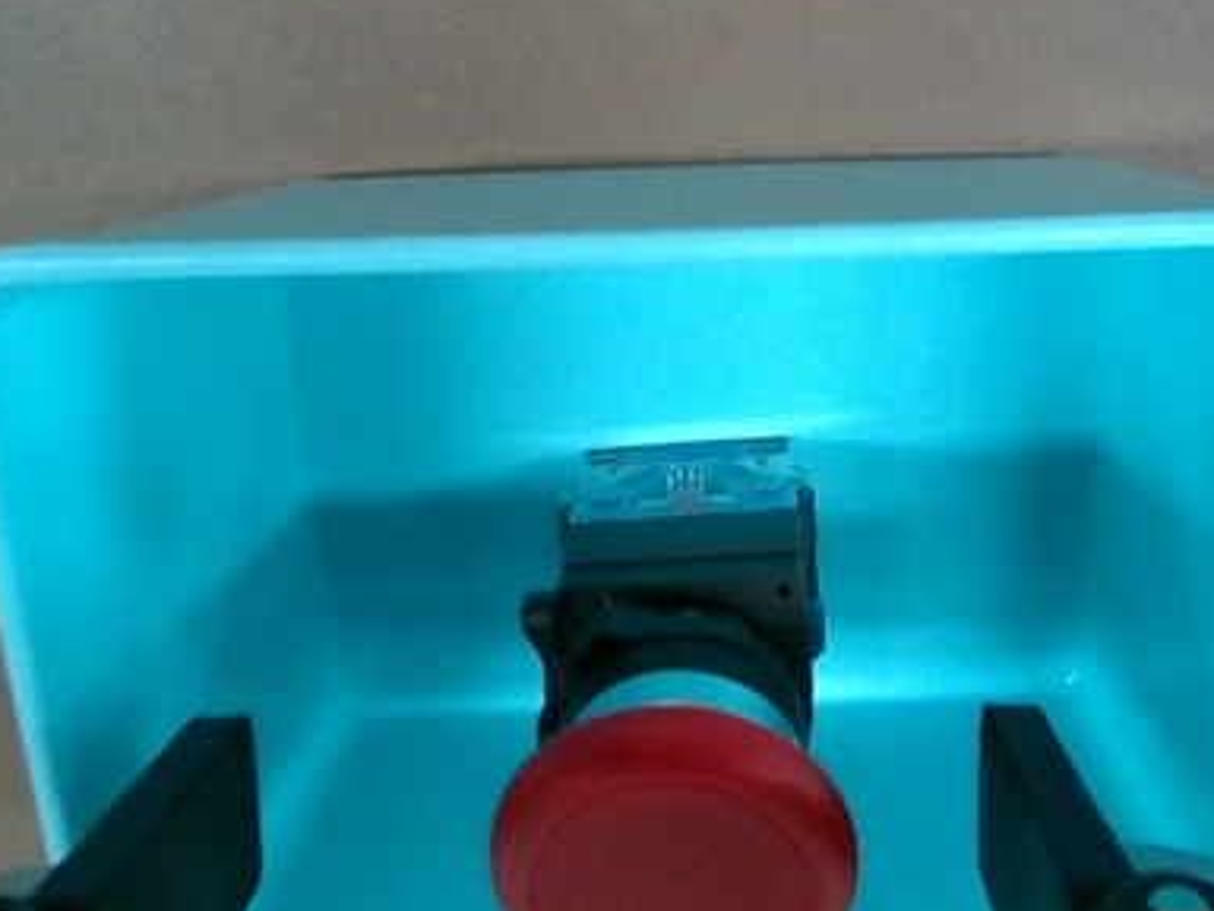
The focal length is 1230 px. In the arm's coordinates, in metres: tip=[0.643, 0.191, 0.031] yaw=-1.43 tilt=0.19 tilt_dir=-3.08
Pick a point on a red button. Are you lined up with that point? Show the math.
Red button: at (678, 861)
Going straight down, the gripper lands at: (625, 739)
Offset right in the picture ≈ 0.008 m
Offset up in the picture ≈ 0.016 m, after correcting for the viewing angle (in raw pixels, the point is below the landing spot)
Picture right, in the arm's axes = (cos(yaw), sin(yaw)) = (cos(-1.43), sin(-1.43)) = (0.140, -0.990)
Picture up, in the arm's axes = (-sin(yaw), cos(yaw)) = (0.990, 0.140)
Move = offset right × picture right + offset up × picture up = 0.008 × (0.140, -0.990) + 0.016 × (0.990, 0.140) = (0.017, -0.006) m
New position = tip + move = (0.643, 0.191) + (0.017, -0.006) = (0.660, 0.185) m
Length of the move = √(0.017² + (-0.006)²) = 0.018 m
Lined up (within 0.02 m)? 0.018 < 0.02, so yes
